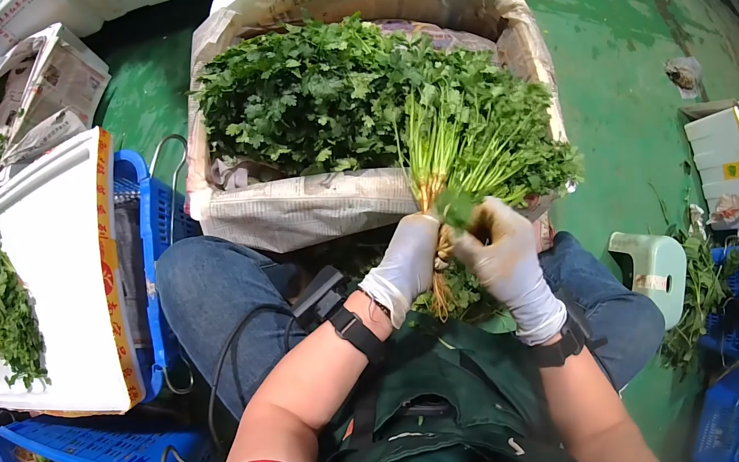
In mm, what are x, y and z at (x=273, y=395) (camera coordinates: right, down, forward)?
(-95, 155, 292)

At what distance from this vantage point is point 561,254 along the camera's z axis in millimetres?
587

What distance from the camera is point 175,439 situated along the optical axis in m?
0.503

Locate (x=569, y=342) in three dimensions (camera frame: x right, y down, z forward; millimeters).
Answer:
(191, 101, 273)

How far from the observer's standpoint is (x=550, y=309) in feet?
0.912

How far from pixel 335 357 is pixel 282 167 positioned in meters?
0.307

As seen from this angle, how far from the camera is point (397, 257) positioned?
1.139 feet

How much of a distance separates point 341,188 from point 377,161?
0.067 metres

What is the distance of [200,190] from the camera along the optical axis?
0.450 meters

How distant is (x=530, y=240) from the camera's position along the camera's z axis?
11.06 inches

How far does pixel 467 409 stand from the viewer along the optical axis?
0.336m

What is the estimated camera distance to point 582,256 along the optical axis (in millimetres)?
581

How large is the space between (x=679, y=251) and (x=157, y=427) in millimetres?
1405

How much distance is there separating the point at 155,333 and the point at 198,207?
0.681 feet

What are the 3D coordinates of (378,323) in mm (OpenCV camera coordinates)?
(9, 93, 337)

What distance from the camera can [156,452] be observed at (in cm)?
42.4

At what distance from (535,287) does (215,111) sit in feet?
1.381

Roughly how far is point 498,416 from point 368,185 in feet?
1.079
